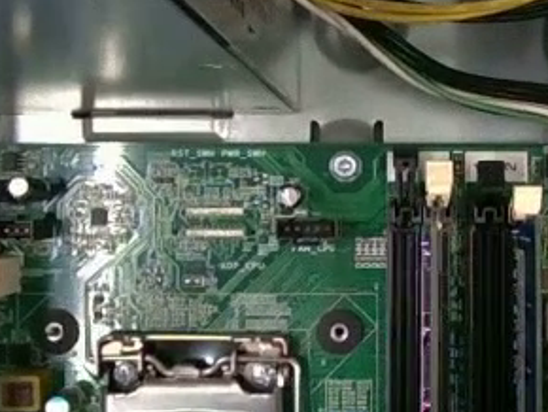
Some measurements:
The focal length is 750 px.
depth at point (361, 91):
20.3 centimeters.
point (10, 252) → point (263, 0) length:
10.3 centimeters.
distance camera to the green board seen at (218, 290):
20.0 centimeters.
